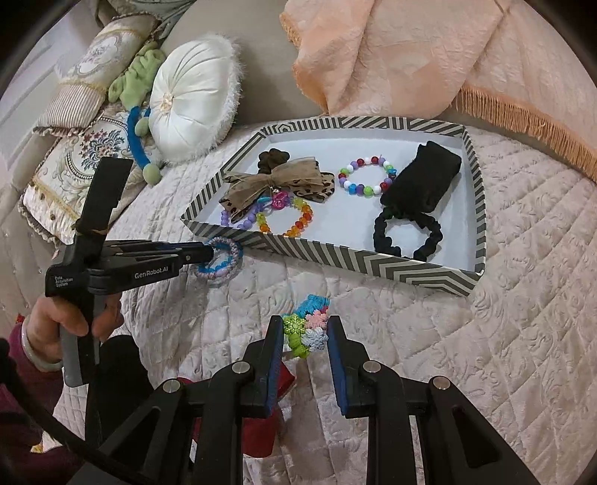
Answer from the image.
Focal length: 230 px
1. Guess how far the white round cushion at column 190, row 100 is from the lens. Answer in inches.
approx. 15.2 in
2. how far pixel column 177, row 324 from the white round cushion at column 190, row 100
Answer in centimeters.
approx. 48.8 cm
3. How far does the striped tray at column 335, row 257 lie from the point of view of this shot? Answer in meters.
approx. 0.176 m
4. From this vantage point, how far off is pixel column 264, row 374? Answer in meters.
approx. 0.076 m
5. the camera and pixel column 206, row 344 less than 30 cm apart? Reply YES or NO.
YES
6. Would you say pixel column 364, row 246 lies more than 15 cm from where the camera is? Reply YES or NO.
YES
